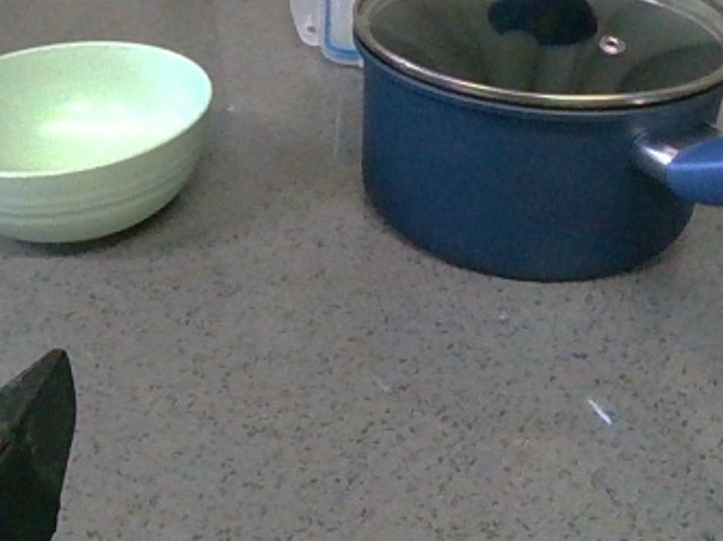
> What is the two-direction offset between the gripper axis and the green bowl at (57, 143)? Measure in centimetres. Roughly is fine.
15 left, then 13 down
